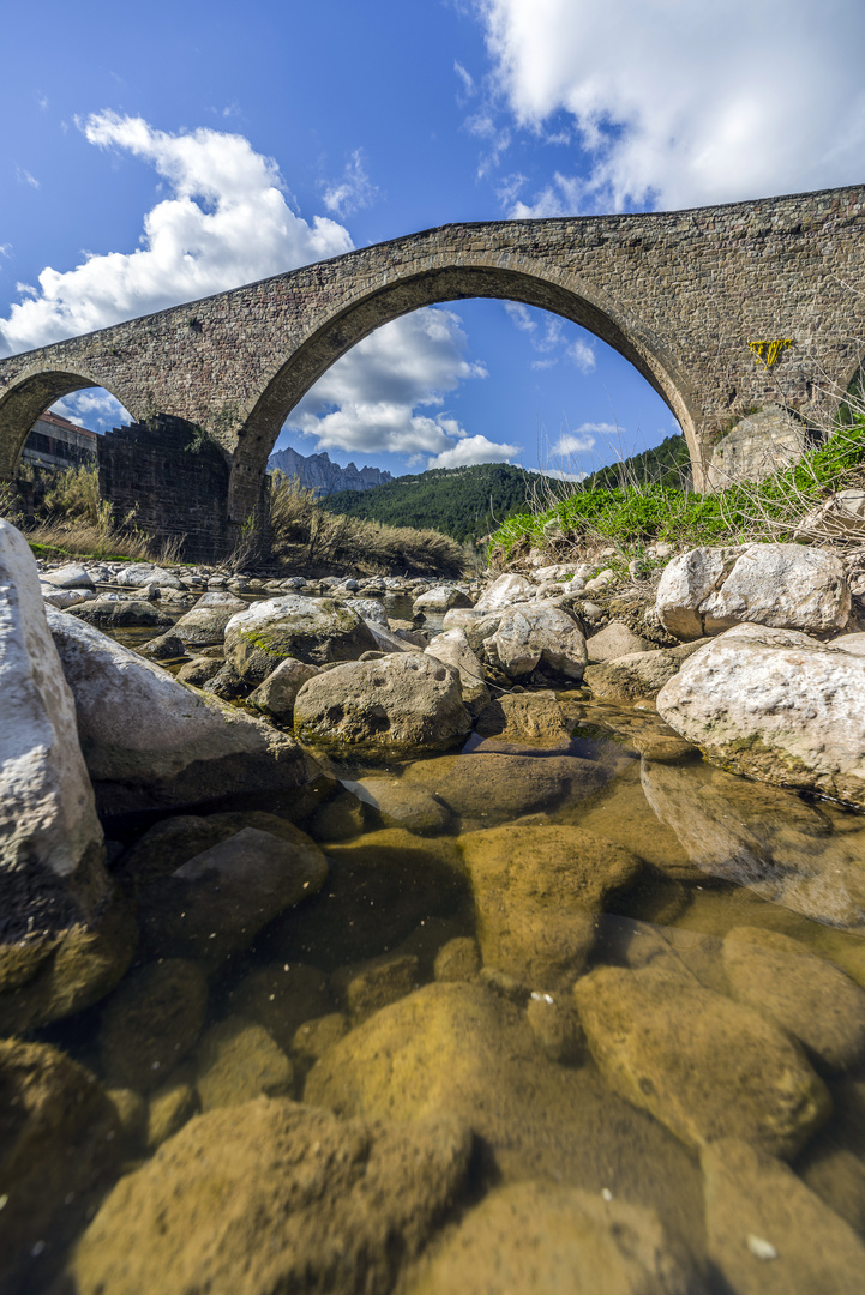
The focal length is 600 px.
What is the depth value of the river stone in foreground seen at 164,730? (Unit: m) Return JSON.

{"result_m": 1.041}

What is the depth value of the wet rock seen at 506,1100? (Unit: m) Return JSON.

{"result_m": 0.630}

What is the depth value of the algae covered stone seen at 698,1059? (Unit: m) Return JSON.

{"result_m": 0.659}

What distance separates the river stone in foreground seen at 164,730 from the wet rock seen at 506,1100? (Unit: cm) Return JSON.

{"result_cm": 75.4}

